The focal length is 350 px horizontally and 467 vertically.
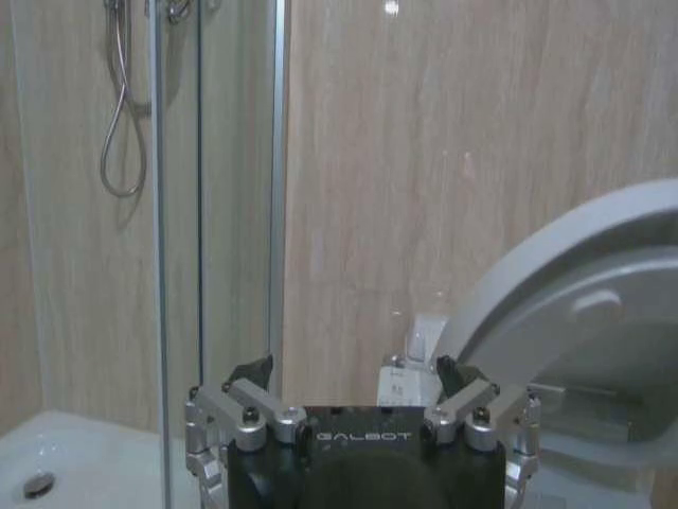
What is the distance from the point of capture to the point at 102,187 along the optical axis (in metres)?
1.058

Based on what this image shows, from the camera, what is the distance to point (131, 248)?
1065mm

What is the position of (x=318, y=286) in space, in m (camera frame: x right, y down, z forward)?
(-0.057, 0.057, 0.961)

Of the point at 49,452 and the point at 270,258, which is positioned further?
the point at 49,452

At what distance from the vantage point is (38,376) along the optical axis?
117.2cm

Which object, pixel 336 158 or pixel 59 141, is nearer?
pixel 336 158

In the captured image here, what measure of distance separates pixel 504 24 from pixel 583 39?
18.3 cm

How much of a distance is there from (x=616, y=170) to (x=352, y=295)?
0.691 metres

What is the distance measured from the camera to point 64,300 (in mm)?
1125

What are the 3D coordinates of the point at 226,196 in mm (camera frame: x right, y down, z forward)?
(-225, -95, 687)

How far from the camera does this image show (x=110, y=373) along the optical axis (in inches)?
44.12

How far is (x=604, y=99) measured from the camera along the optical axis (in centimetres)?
80.5

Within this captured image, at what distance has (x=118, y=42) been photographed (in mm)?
979

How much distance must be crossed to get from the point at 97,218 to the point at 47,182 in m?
0.193

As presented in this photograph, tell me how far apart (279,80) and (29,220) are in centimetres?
90.4

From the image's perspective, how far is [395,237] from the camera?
918 millimetres

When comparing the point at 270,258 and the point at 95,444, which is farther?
the point at 95,444
